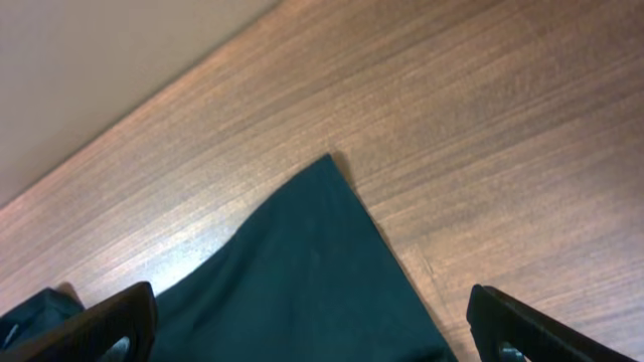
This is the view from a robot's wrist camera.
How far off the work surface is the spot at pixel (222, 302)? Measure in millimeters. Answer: 0
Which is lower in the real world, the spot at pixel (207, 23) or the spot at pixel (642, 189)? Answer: spot at pixel (642, 189)
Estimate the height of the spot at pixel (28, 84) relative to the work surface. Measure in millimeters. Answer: 112
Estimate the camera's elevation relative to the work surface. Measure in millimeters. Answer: 300
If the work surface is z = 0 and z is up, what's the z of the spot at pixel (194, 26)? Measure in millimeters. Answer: 52
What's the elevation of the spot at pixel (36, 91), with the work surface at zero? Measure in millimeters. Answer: 102
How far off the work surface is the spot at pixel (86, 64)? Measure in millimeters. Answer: 92
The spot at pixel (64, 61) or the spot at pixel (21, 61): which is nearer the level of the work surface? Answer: spot at pixel (64, 61)
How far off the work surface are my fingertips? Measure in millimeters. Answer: 207
